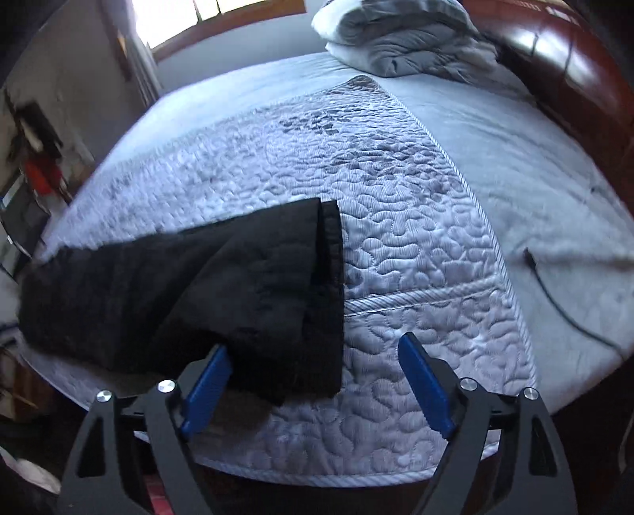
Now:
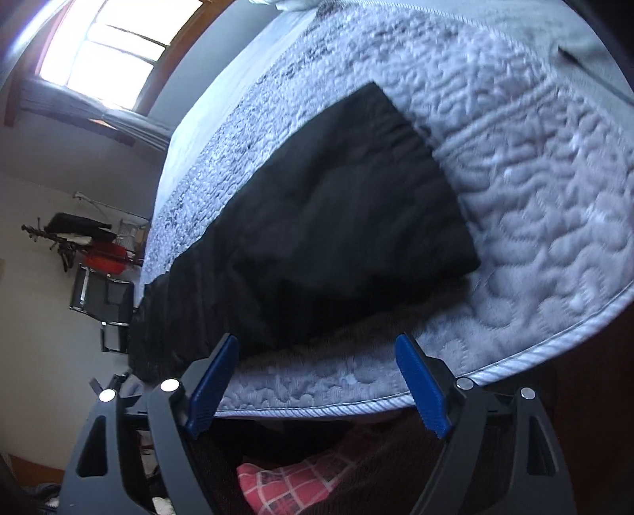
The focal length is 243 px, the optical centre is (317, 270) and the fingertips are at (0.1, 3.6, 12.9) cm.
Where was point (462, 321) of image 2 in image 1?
[312, 440]
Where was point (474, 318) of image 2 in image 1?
[321, 441]
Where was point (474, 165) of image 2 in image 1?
[378, 330]
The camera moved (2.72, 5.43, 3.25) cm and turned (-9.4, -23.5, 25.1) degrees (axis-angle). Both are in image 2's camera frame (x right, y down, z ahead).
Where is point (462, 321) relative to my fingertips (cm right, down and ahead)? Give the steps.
Same point in image 1: (312, 440)
Lens distortion: too large to triangulate
Depth by eye ~ 12.5 cm
Right of the camera ~ 8.7 cm
Down from the camera ~ 3.1 cm
From the fingertips = (right, down, depth) - fingertips = (8.7, 3.1, 12.5) - (0.1, 3.6, 12.9) = (8.6, -0.5, -0.4) cm
If I closed now, would that point be between the fingertips? no
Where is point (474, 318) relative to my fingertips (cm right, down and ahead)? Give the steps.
Same point in image 1: (321, 441)
Lens distortion: too large to triangulate
Depth by eye ~ 12.1 cm
Right of the camera ~ 9.3 cm
Down from the camera ~ 2.9 cm
From the fingertips = (right, down, depth) - fingertips = (9.3, 2.9, 12.1) - (0.1, 3.6, 12.9) = (9.2, -0.7, -0.8) cm
If I closed now, would that point be between the fingertips? no
